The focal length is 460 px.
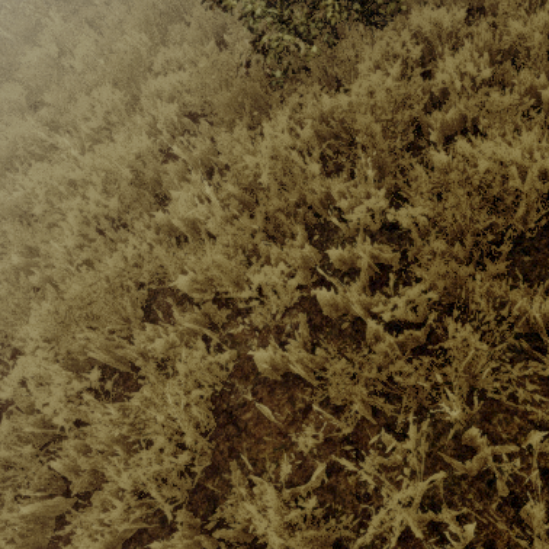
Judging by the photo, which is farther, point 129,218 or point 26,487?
point 129,218

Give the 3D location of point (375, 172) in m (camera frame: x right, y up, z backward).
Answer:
(0.78, 0.78, -3.44)

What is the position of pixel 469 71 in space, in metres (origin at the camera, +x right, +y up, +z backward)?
(1.56, 1.61, -3.50)

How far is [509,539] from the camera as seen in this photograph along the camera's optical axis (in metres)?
2.25

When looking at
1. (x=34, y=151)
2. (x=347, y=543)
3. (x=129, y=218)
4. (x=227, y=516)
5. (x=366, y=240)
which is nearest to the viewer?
(x=347, y=543)

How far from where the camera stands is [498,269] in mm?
2500

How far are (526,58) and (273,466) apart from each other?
365 centimetres

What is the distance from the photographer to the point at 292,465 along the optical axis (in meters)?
2.91

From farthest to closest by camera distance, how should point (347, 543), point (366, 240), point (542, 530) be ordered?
point (366, 240) > point (347, 543) > point (542, 530)

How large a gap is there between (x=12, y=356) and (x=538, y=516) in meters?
4.37

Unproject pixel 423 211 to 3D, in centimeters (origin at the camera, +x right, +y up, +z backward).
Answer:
(101, 43, -304)

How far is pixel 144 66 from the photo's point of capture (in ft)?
19.7

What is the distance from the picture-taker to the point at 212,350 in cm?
342

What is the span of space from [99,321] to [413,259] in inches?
97.4

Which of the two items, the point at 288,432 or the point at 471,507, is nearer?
the point at 471,507

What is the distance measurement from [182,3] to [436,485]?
6.91 metres

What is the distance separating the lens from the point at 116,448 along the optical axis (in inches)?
125

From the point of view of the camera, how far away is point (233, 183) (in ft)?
13.4

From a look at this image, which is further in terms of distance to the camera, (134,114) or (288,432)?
(134,114)

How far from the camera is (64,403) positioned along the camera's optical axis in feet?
11.2

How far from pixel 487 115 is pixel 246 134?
73.7 inches

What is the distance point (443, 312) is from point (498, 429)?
0.79m

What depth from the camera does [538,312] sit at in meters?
2.47
